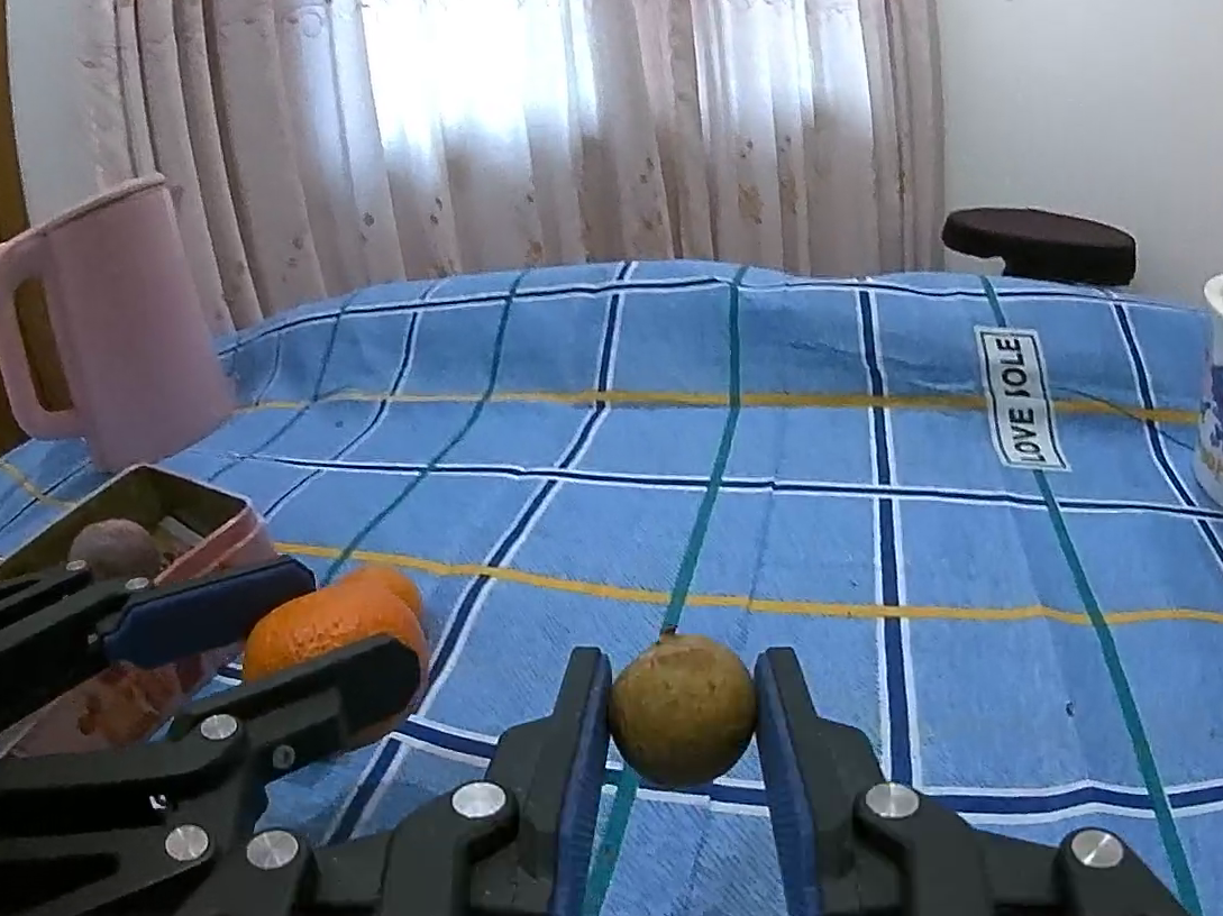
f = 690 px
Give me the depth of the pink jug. 37.1 cm
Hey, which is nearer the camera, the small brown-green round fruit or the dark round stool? the small brown-green round fruit
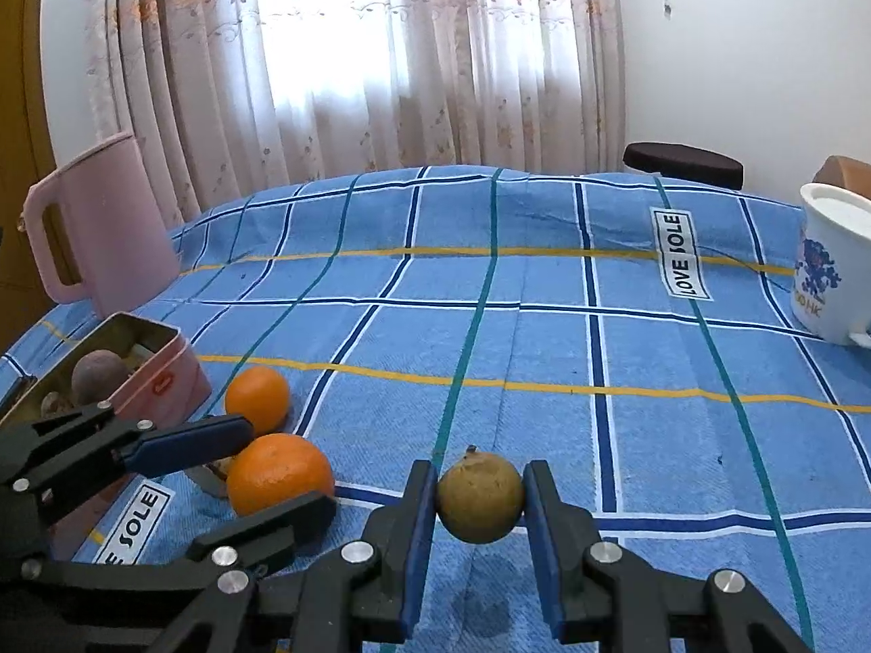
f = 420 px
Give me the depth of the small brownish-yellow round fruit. 10.7 cm
